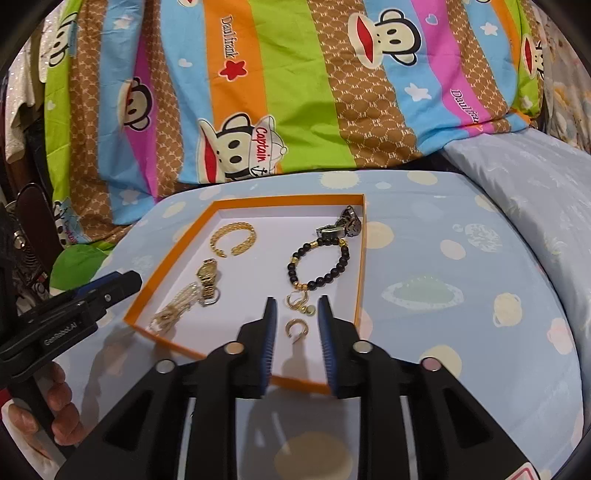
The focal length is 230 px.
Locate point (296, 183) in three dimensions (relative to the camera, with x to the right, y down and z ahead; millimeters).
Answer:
(-1, -106, 363)

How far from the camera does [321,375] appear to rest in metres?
0.142

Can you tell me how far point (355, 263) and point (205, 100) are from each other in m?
0.498

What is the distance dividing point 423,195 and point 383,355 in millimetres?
278

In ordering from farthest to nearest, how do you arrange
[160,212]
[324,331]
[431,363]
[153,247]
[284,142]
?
[284,142] → [160,212] → [153,247] → [324,331] → [431,363]

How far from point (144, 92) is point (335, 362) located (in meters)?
0.806

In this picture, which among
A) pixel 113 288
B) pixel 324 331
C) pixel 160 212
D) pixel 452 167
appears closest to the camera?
pixel 324 331

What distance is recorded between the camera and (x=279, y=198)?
28.1 cm

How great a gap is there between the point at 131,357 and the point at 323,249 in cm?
23.7

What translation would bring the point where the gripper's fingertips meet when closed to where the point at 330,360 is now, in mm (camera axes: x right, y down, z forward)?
(11, 5, -52)

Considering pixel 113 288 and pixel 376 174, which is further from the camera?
pixel 376 174

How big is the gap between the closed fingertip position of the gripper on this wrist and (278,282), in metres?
0.087

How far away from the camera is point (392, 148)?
385 millimetres

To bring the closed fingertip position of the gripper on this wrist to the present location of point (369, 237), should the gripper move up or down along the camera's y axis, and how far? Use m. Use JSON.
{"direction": "up", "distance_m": 0.048}

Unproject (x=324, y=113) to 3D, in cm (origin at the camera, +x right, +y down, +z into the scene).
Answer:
(5.8, -28.7, 42.5)

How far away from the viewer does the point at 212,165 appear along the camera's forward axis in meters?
0.482

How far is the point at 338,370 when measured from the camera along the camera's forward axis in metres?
0.069

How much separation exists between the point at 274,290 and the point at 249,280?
0.032 metres

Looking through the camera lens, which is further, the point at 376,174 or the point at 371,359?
the point at 376,174

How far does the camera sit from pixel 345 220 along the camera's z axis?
0.250 meters

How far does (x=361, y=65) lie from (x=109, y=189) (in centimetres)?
73.7

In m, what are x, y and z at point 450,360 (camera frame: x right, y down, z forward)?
(0.111, 0.081, 0.123)

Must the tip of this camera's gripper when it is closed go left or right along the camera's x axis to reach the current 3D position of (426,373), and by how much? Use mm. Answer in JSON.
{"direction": "right", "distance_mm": 42}

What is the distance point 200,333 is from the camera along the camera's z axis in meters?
0.185

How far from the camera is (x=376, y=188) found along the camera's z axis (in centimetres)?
31.0

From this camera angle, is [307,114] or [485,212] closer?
[485,212]

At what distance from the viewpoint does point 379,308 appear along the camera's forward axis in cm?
17.2
